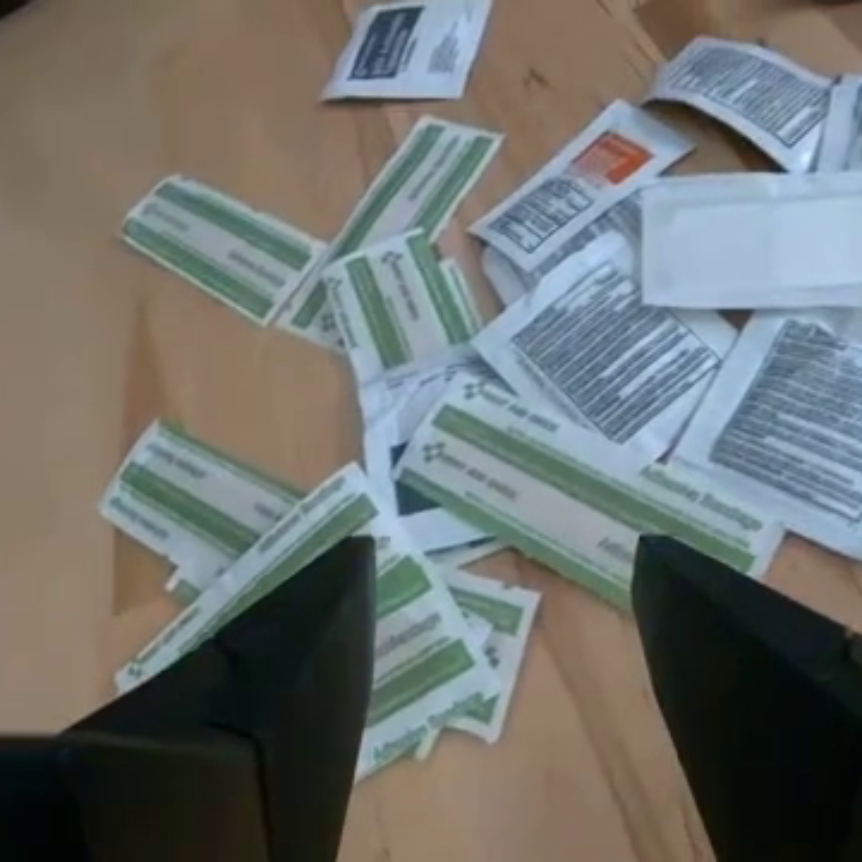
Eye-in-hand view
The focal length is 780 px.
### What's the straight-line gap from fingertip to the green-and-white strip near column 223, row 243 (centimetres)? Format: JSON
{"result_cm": 20.2}

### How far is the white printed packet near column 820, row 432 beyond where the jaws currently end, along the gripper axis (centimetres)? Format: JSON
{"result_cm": 6.9}

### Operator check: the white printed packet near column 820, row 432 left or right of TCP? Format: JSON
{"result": "right"}

